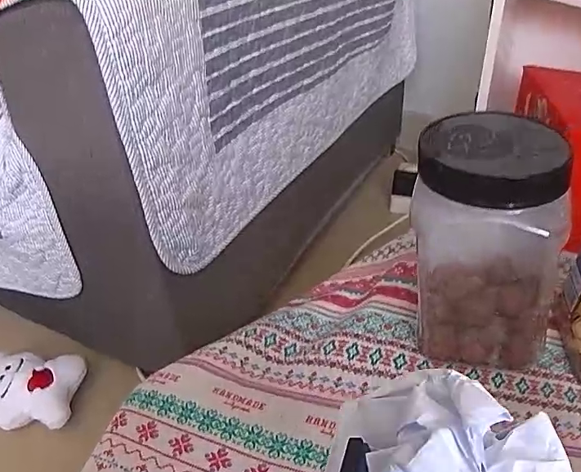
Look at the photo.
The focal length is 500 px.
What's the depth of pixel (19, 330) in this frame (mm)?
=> about 775 millimetres
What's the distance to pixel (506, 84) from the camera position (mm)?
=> about 848 millimetres
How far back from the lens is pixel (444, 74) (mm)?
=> about 1076 millimetres
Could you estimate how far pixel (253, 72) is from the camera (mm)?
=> about 535 millimetres
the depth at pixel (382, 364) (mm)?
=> about 347 millimetres
